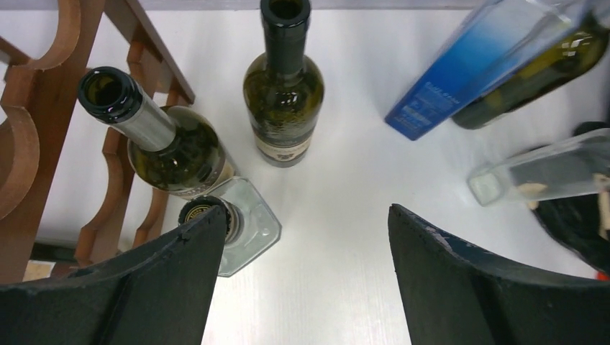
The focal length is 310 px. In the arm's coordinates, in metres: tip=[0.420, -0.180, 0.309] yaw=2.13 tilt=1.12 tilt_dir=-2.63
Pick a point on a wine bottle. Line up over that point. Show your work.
Wine bottle: pixel (284, 93)
Going straight down, the gripper lands at: (290, 235)
Gap right in the picture: about -0.011 m
Gap up in the picture: about 0.106 m
Picture right, in the arm's axes = (cos(yaw), sin(yaw)) = (cos(2.13), sin(2.13)) = (-0.531, 0.848)
Picture up, in the arm's axes = (-sin(yaw), cos(yaw)) = (-0.848, -0.531)
Move = gap right * picture right + gap up * picture up = -0.011 * (-0.531, 0.848) + 0.106 * (-0.848, -0.531) = (-0.084, -0.066) m
Goal = tip + move = (0.420, -0.180) + (-0.084, -0.066) = (0.336, -0.246) m
Length of the move = sqrt((-0.084)^2 + (-0.066)^2) = 0.107 m
Lined up to begin with (within 0.02 m)? 0.107 >= 0.02, so no
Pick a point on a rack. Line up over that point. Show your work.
Rack: pixel (43, 93)
Going straight down, the gripper lands at: (290, 235)
Gap right in the picture: about -0.161 m
Gap up in the picture: about 0.078 m
Picture right, in the arm's axes = (cos(yaw), sin(yaw)) = (cos(2.13), sin(2.13)) = (-0.531, 0.848)
Picture up, in the arm's axes = (-sin(yaw), cos(yaw)) = (-0.848, -0.531)
Move = gap right * picture right + gap up * picture up = -0.161 * (-0.531, 0.848) + 0.078 * (-0.848, -0.531) = (0.019, -0.178) m
Goal = tip + move = (0.420, -0.180) + (0.019, -0.178) = (0.439, -0.358) m
Length of the move = sqrt(0.019^2 + (-0.178)^2) = 0.179 m
Lined up to begin with (within 0.02 m)? 0.179 >= 0.02, so no
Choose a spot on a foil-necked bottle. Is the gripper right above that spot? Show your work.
Foil-necked bottle: pixel (155, 136)
Going straight down, the gripper lands at: (290, 235)
Gap right in the picture: about -0.096 m
Gap up in the picture: about 0.055 m
Picture right, in the arm's axes = (cos(yaw), sin(yaw)) = (cos(2.13), sin(2.13)) = (-0.531, 0.848)
Picture up, in the arm's axes = (-sin(yaw), cos(yaw)) = (-0.848, -0.531)
Move = gap right * picture right + gap up * picture up = -0.096 * (-0.531, 0.848) + 0.055 * (-0.848, -0.531) = (0.004, -0.111) m
Goal = tip + move = (0.420, -0.180) + (0.004, -0.111) = (0.424, -0.291) m
Length of the move = sqrt(0.004^2 + (-0.111)^2) = 0.111 m
Lined up (within 0.02 m)? 0.111 >= 0.02, so no
